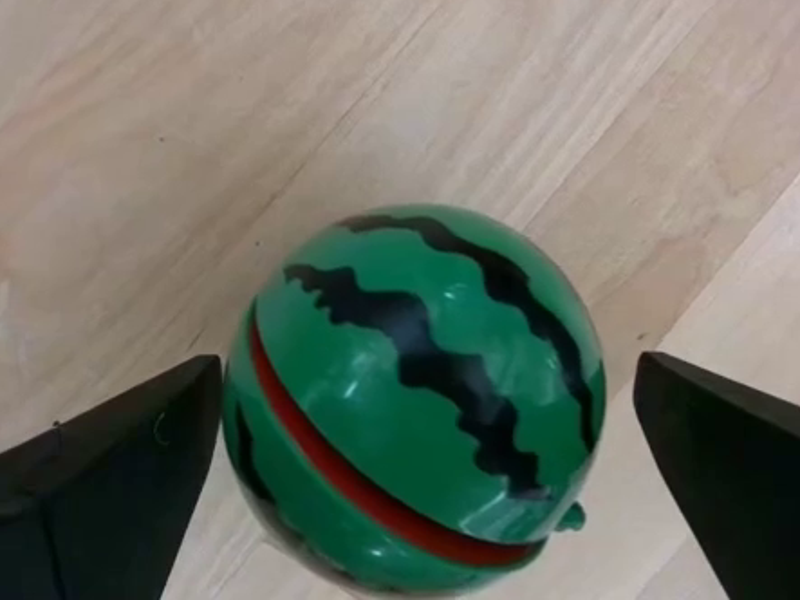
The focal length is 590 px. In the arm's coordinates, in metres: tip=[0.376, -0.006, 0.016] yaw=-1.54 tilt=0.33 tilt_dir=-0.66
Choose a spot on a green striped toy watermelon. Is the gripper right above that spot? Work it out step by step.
Green striped toy watermelon: at (414, 389)
Spot straight below the gripper: (426, 377)
Offset right in the picture ≈ -0.011 m
Offset up in the picture ≈ 0.007 m (measured in the arm's xy plane; from this camera angle, the point appears below the landing spot)
Picture right, in the arm's axes = (cos(yaw), sin(yaw)) = (cos(-1.54), sin(-1.54)) = (0.031, -1.000)
Picture up, in the arm's axes = (-sin(yaw), cos(yaw)) = (1.000, 0.031)
Move = offset right * picture right + offset up * picture up = -0.011 * (0.031, -1.000) + 0.007 * (1.000, 0.031) = (0.007, 0.011) m
Goal = tip + move = (0.376, -0.006) + (0.007, 0.011) = (0.383, 0.005) m
Length of the move = sqrt(0.007^2 + 0.011^2) = 0.013 m
Lined up (within 0.02 m)? 0.013 < 0.02, so yes
